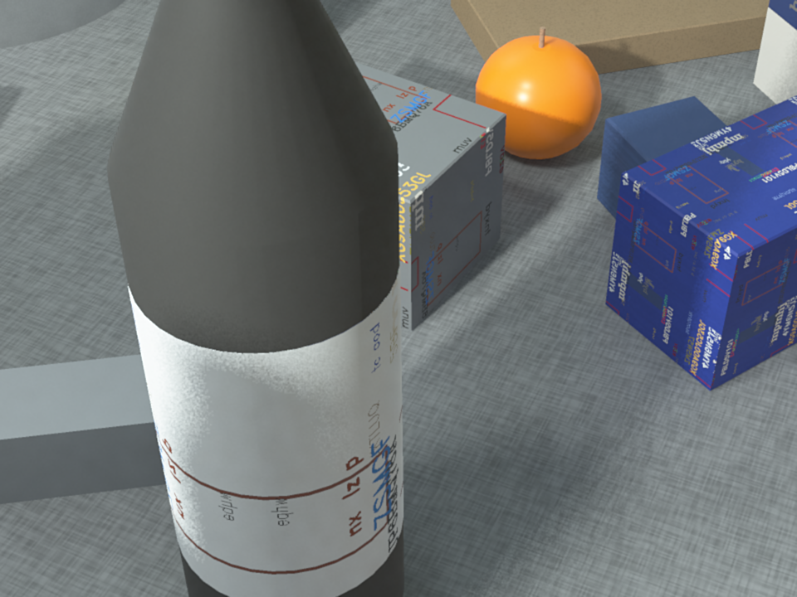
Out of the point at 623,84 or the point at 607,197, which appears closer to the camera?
the point at 607,197

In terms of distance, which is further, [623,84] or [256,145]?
[623,84]

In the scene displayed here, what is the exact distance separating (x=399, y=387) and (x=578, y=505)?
5.16 inches

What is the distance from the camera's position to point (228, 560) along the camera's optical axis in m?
0.403

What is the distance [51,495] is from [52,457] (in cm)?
2.1

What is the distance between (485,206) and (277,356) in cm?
25.8

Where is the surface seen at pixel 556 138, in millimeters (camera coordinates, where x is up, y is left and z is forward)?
(77, -76, 632)

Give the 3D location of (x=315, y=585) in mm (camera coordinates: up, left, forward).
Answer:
(-89, 26, 409)

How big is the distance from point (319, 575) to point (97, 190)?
0.994ft

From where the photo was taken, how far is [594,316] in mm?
573

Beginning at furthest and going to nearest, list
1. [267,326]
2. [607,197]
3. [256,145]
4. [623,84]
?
[623,84] > [607,197] > [267,326] > [256,145]

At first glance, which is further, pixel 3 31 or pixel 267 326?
pixel 3 31

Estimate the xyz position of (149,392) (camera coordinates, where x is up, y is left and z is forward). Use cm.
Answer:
(-2.7, 7.2, 38.5)

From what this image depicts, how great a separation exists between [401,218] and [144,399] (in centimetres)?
12.4

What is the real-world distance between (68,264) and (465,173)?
7.45 inches

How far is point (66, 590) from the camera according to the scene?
0.468 m

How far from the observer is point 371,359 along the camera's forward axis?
0.363 metres

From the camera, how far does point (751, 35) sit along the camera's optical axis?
0.729m

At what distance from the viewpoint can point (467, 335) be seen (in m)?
0.565

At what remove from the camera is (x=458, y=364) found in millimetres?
552

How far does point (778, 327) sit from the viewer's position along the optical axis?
0.541 meters

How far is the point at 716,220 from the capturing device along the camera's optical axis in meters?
0.506

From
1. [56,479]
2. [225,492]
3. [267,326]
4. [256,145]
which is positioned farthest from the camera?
[56,479]
